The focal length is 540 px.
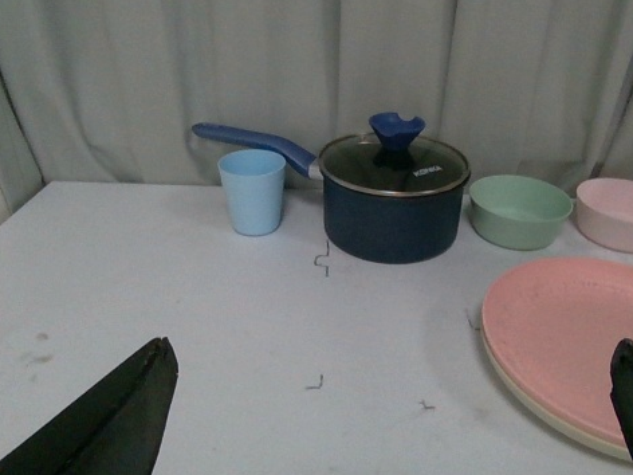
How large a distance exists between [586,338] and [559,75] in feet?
1.071

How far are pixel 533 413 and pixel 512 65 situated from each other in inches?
15.36

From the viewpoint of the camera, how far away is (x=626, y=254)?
1.988 ft

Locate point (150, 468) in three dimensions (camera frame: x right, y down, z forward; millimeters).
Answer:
(-29, 40, 93)

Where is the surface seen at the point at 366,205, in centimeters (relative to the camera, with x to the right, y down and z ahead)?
(5.2, -3.2, 55.0)

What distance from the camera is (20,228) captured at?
2.166ft

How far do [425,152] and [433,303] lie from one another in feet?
0.602

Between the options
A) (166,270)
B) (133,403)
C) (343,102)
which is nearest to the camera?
(133,403)

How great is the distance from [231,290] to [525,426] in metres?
0.299

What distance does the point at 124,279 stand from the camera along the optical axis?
1.862ft

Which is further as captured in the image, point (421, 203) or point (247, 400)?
point (421, 203)

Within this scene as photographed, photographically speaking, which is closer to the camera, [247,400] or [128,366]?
[128,366]

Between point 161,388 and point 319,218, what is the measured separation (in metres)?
0.591

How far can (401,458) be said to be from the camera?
1.234ft

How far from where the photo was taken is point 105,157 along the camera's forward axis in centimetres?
73.6

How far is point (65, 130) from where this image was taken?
70.6cm

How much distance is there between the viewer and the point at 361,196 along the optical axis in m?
0.546

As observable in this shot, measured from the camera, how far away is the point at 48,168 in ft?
2.461

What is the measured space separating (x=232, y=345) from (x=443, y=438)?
0.638 ft

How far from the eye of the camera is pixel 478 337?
1.585 ft

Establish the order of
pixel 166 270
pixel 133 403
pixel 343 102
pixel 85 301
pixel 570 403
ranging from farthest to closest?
pixel 343 102
pixel 166 270
pixel 85 301
pixel 570 403
pixel 133 403

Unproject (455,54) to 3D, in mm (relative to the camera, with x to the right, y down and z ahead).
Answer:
(158, -208, 599)

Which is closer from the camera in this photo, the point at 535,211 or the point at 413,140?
the point at 413,140
